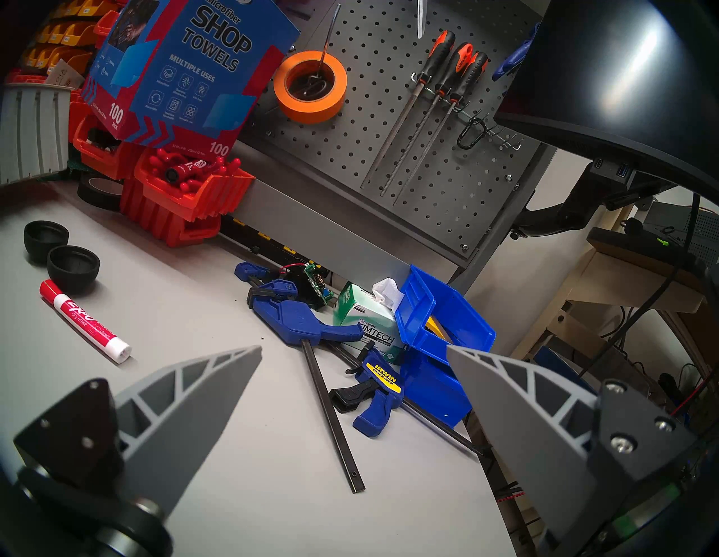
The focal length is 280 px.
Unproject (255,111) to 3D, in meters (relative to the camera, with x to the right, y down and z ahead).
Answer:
(-0.178, -0.296, 0.459)

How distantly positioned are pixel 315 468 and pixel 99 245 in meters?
0.391

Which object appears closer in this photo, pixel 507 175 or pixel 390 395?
pixel 390 395

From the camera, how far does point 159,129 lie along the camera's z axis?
29.3cm

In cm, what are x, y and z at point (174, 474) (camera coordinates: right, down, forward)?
(-4.8, 5.2, 6.1)

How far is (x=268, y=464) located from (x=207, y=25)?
44.9cm

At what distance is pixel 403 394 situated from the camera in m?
0.359

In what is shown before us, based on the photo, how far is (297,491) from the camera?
0.652 feet

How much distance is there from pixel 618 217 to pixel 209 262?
0.889 metres

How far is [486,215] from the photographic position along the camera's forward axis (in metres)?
0.501

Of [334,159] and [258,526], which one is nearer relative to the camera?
[258,526]

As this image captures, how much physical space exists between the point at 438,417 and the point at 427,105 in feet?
1.665

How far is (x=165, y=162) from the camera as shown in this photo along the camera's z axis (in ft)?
1.037

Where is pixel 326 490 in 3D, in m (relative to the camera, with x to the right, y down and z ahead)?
(-0.024, 0.182, 0.211)

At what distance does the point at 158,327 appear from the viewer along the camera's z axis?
0.270 metres

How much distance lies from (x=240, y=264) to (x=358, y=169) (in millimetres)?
268

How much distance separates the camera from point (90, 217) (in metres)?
0.355

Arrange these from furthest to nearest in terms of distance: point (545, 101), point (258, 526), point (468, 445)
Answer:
point (468, 445), point (545, 101), point (258, 526)

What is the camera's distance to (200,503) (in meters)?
0.152

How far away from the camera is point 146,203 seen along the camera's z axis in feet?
1.325

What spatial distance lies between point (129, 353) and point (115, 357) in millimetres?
13

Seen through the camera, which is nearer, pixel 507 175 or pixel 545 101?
pixel 545 101

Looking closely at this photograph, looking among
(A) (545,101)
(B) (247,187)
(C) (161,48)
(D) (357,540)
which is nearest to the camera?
(D) (357,540)
